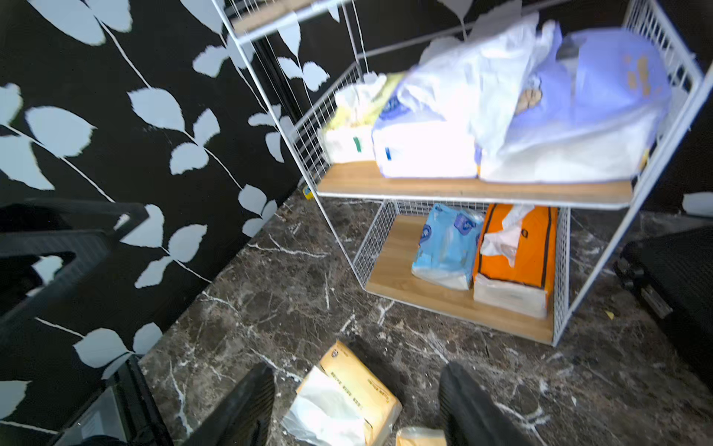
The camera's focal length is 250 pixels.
In the camera frame, which vertical direction should the end effector take to reach the pale yellow tissue pack at pixel <345, 135>: down or up?
a) up b) down
a
If the gripper travels 100 millimetres the way it's pointing, do its fingertips stop short of the point level with the pale yellow tissue pack at pixel <345, 135>?
a) No b) Yes
b
Is the pale yellow tissue pack at pixel <345, 135> positioned to the left of the end effector?
a) Yes b) No
a
